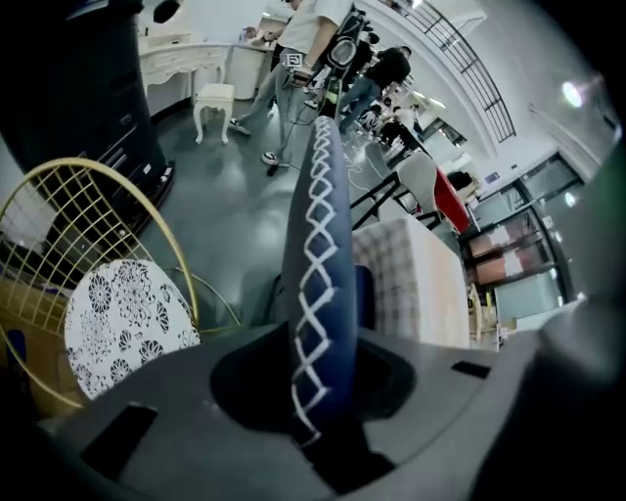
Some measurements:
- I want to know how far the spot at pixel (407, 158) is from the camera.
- 757 millimetres.
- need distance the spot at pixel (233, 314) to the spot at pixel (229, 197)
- 728 millimetres.
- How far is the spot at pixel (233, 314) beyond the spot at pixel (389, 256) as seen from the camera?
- 189 millimetres.
